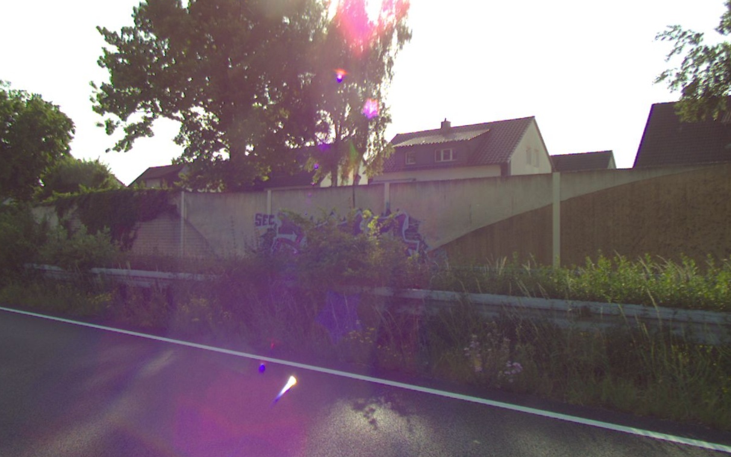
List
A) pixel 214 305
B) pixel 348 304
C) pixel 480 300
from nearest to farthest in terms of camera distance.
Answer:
1. pixel 480 300
2. pixel 348 304
3. pixel 214 305

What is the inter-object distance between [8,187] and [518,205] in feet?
147

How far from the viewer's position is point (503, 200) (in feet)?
64.9

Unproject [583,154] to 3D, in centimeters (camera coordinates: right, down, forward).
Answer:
(1913, -644, 5593)

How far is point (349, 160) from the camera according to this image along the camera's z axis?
98.2ft

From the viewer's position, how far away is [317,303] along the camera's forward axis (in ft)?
25.8

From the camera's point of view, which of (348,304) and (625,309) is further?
(348,304)

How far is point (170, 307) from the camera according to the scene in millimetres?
9780

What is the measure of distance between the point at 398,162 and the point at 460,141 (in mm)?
5363

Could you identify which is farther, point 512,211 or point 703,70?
point 703,70

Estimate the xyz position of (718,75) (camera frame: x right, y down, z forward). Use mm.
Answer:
(12016, -5127, 22177)

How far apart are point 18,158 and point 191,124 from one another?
26382mm

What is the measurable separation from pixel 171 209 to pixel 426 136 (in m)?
25.7

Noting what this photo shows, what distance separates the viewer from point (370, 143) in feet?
96.6

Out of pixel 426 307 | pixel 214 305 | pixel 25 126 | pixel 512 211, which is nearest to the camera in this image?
pixel 426 307

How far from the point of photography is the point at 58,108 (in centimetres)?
5765

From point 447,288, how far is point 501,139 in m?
38.7

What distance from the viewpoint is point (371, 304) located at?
7.62 meters

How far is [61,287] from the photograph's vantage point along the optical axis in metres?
11.7

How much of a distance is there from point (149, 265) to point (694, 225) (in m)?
14.0

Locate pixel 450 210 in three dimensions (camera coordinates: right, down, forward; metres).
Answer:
(2.83, -0.60, 20.83)

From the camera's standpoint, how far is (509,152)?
42.3 meters

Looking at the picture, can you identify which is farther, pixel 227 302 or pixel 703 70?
pixel 703 70
